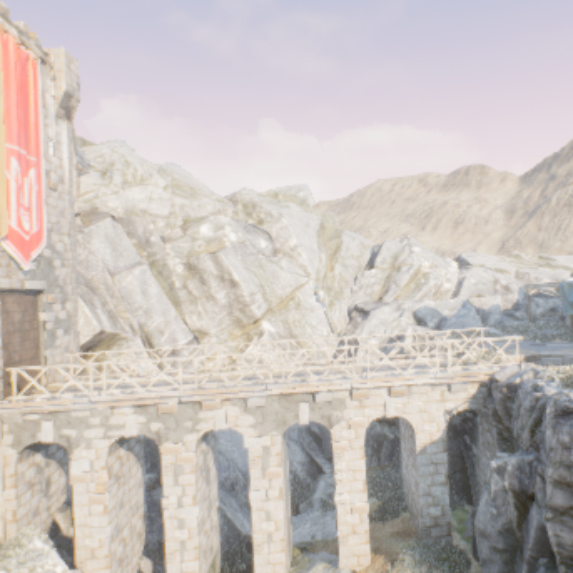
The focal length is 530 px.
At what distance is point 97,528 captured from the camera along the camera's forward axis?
19.8m

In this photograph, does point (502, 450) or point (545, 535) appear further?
point (502, 450)

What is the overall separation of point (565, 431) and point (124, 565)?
54.9ft

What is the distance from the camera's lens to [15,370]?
19882 millimetres

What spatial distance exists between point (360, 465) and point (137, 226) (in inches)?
890

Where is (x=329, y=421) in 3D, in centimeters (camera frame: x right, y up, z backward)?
(167, -486, -1935)

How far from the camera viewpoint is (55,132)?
2523cm

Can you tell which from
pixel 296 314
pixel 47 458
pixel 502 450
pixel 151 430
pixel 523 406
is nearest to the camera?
pixel 523 406

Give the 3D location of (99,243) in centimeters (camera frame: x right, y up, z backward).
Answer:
(-1013, 246, -3155)

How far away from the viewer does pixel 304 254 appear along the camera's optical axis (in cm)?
3990

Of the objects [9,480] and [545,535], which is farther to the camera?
[9,480]

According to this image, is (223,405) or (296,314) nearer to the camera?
(223,405)

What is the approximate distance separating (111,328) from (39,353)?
5631 millimetres

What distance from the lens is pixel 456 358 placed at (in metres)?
22.4

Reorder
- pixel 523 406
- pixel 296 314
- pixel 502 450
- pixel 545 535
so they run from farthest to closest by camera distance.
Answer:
pixel 296 314 > pixel 502 450 > pixel 523 406 > pixel 545 535

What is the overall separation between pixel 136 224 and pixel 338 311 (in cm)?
1470

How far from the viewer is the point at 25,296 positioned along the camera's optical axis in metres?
22.7

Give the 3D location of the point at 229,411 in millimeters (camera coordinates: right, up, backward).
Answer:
(-1866, -4424, -19580)

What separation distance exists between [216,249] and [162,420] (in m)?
19.1

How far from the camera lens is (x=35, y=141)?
75.6 feet

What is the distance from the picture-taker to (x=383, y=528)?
849 inches

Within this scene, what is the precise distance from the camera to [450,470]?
908 inches

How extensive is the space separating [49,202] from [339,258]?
76.2ft
